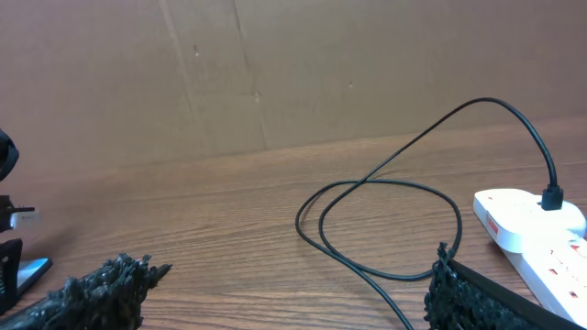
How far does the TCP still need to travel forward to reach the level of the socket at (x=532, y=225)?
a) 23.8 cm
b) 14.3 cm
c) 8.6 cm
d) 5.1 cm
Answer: b
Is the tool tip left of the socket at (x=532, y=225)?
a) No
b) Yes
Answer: b
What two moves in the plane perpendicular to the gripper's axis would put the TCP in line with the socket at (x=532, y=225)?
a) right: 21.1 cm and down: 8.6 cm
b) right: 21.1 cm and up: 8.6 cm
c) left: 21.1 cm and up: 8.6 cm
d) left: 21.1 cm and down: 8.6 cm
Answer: a
